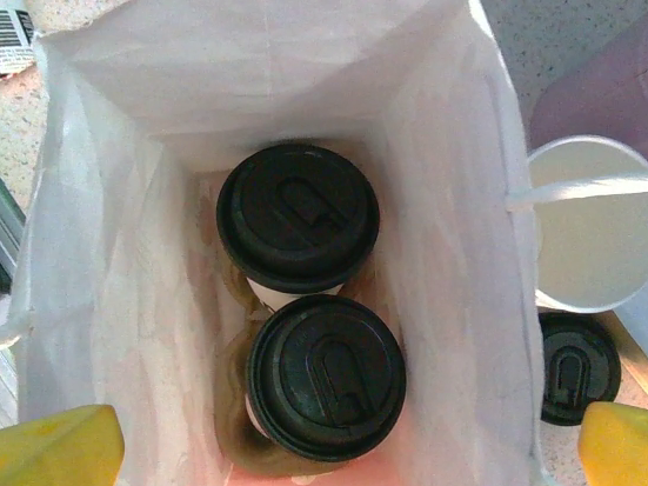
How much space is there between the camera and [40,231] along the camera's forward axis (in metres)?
0.122

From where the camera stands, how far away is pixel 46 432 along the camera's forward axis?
0.260ft

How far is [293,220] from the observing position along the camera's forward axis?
0.234m

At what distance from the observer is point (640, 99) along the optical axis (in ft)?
0.838

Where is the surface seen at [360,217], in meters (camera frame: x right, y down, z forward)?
(0.019, -0.013, 0.237)

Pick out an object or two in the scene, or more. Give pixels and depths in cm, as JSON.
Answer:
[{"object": "loose black lid", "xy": [576, 371], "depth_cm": 34.5}, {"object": "white gift bag", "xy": [260, 52], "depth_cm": 15.5}, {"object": "open white cup", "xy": [600, 221], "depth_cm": 25.3}]

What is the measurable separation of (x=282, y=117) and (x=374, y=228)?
7.5 cm

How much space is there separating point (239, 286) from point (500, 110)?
23.6 cm

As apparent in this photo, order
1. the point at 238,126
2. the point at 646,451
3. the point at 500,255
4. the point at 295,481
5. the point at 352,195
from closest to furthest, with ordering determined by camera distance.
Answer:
the point at 646,451, the point at 500,255, the point at 238,126, the point at 352,195, the point at 295,481

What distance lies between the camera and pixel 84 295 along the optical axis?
0.461 feet

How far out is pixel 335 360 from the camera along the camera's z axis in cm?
23.7

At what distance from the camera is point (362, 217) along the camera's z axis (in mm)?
237

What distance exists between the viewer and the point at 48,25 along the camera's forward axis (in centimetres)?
38.4

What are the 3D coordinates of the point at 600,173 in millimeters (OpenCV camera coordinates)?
(147, -37, 239)

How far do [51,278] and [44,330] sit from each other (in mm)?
14

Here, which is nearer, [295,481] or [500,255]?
[500,255]

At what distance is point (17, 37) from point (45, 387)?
1.150 feet
